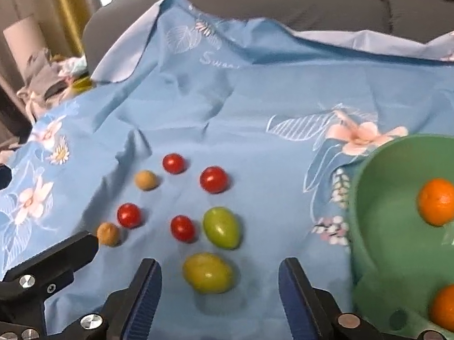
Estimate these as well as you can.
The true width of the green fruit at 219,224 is 3.2 cm.
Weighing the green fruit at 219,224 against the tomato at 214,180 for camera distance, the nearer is the green fruit.
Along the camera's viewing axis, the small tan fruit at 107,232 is 30.1 cm out.
